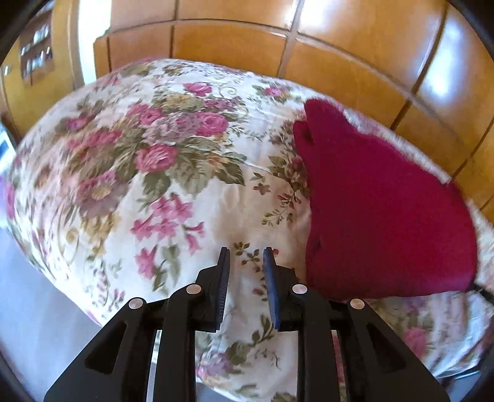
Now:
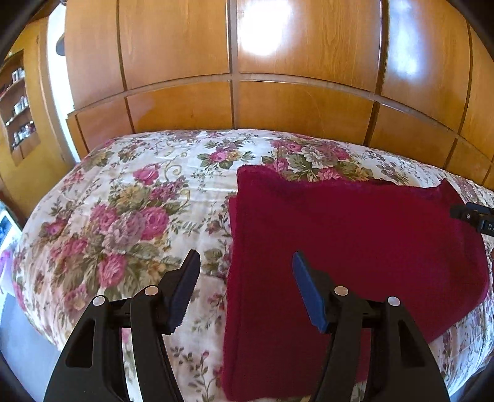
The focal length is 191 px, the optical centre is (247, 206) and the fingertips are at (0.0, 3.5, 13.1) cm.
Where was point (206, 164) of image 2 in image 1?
[261, 94]
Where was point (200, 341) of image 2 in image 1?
[270, 236]
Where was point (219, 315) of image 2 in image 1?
[290, 212]
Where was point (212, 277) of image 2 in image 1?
[280, 178]
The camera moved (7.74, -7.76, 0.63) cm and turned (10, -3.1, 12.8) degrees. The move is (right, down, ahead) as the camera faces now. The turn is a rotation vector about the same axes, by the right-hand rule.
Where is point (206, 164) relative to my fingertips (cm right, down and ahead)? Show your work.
Same point in image 1: (261, 94)
Lens distortion: large, but it mostly cancels out here
With the camera's turn undone = (261, 94) rotated by (-10, 3.1, -12.8) degrees = (250, 133)
Parallax in x = 250 − 206 = 44 px
Pixels from centre = 250 − 247 = 3 px
Depth = (focal length × move right − pixels from centre × move ahead) / parallax = (191 × 7.74 − 3 × 0.63) / 44 = (1478.34 − 1.89) / 44 = 1476.45 / 44 = 33.6 cm
Right of the camera ≈ -7.4 cm
Down from the camera ≈ -7.7 cm
Offset = (right, down, depth) − fingertips = (-7.4, -7.7, 33.6) − (0.0, 3.5, 13.1) = (-7.4, -11.2, 20.5) cm
Between the fingers? no
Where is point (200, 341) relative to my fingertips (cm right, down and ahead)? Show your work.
Same point in image 1: (270, 236)
Lens distortion: too large to triangulate
Estimated depth ≈ 13.7 cm
Right of the camera ≈ -4.2 cm
Down from the camera ≈ 12.2 cm
Offset = (right, down, depth) − fingertips = (-4.2, 12.2, 13.7) − (0.0, 3.5, 13.1) = (-4.2, 8.7, 0.6) cm
Between the fingers? no
